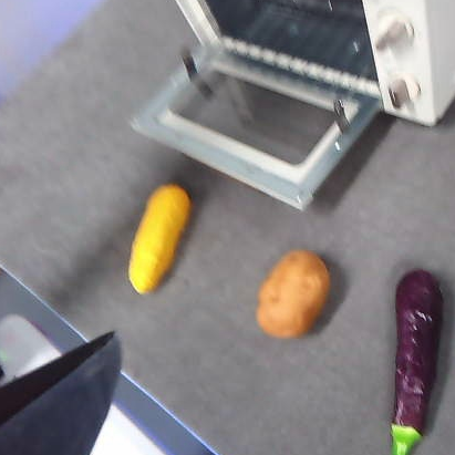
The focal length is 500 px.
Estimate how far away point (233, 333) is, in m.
0.533
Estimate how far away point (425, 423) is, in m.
0.442
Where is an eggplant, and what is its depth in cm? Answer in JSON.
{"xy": [417, 345], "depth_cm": 43.7}
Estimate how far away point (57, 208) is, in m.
0.685
